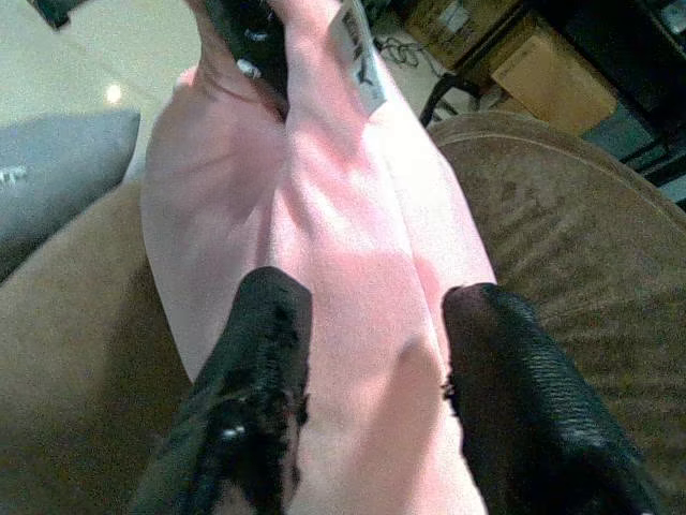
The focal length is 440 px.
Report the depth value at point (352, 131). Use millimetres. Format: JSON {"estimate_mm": 151}
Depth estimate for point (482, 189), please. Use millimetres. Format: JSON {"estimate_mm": 553}
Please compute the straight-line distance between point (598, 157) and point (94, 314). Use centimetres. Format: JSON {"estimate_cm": 58.4}
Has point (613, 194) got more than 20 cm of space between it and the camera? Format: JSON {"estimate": true}
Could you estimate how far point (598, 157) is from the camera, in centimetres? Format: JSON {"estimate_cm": 53.6}
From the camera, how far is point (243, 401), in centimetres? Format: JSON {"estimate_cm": 6.0}
